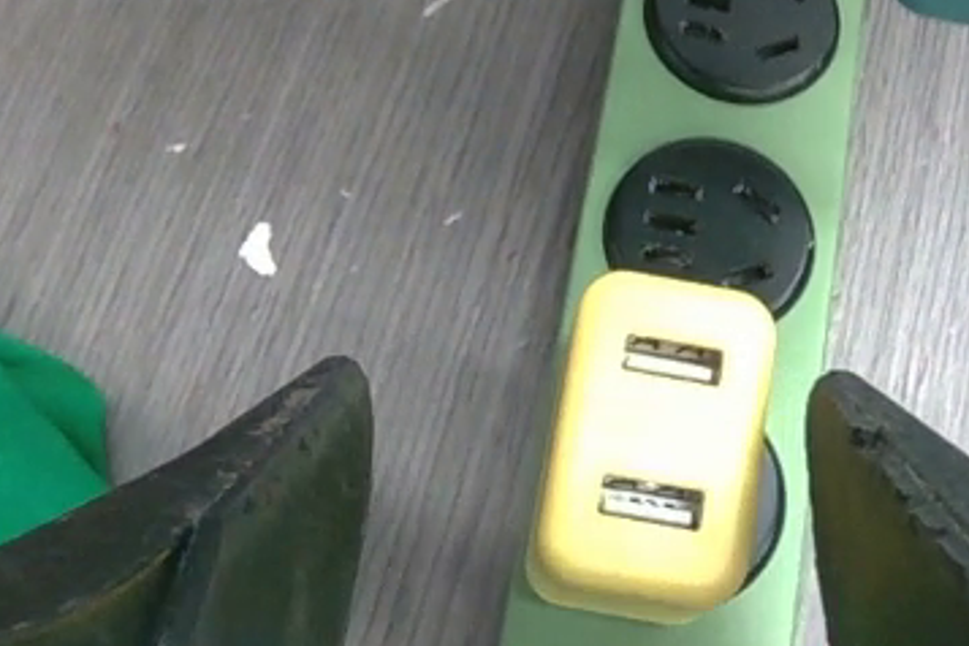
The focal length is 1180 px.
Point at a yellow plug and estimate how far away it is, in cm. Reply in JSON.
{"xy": [658, 446], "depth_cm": 14.2}
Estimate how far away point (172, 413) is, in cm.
21.2
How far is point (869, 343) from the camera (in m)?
0.230
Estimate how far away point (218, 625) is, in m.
0.090
